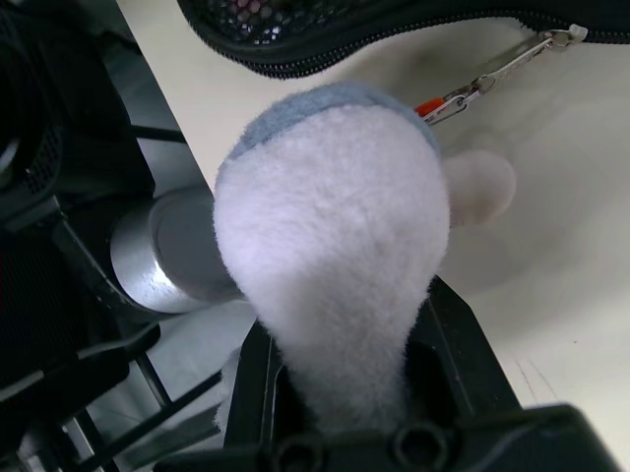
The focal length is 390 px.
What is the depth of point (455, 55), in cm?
13.2
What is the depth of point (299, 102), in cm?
6.6
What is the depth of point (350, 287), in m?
0.056
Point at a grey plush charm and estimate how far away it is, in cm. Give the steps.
Pixel: (330, 266)
Opposite edges: (281, 355), (404, 105)
Apparent size = √((404 − 281)² + (355 − 105)²) = 279 px
True size ≈ 4.3 cm
Depth = focal length × true size / apparent size = 390 × 4.3 / 279 = 6.0 cm
